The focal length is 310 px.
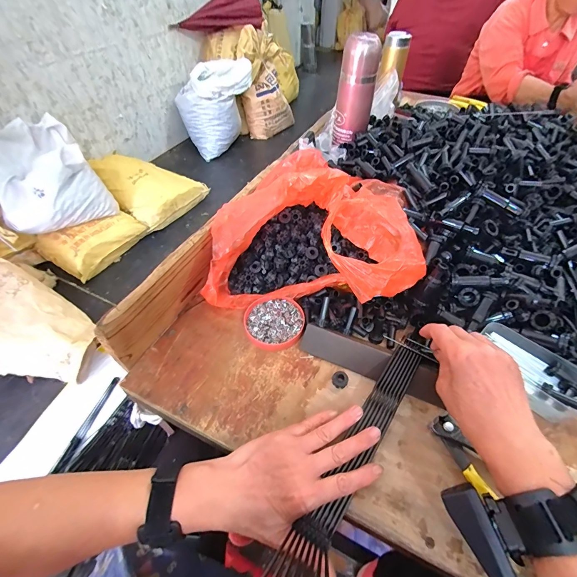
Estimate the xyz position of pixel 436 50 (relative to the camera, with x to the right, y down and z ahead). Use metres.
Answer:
(0.676, -1.083, 1.425)

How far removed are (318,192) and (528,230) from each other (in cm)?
32.2

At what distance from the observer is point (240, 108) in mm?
2436

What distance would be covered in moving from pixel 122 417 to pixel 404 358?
105.9 cm

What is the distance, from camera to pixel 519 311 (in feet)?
1.28

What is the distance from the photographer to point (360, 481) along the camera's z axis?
29.9cm

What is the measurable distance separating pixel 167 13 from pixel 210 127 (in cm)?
64.0

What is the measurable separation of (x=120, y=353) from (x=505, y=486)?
39.3 cm

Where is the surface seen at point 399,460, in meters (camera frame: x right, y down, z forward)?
(0.116, 0.181, 0.329)

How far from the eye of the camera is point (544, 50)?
1.06m

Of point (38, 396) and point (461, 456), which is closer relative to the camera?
point (461, 456)

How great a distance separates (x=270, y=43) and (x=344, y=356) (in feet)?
8.54

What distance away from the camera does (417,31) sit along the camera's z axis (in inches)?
55.19

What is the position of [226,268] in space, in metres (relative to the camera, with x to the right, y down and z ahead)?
(-0.089, -0.029, 0.449)

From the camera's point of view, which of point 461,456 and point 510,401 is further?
point 461,456

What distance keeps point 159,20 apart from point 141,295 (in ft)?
7.58

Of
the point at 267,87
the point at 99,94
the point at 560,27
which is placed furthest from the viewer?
the point at 267,87

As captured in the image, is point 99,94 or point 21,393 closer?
point 21,393

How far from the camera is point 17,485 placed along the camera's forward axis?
27.0cm

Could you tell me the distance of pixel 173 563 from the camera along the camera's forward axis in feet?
1.21

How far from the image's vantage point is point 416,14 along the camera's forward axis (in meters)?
1.38

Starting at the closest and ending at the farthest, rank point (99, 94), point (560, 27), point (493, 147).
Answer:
point (493, 147)
point (560, 27)
point (99, 94)

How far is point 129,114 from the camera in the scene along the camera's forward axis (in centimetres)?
206.1
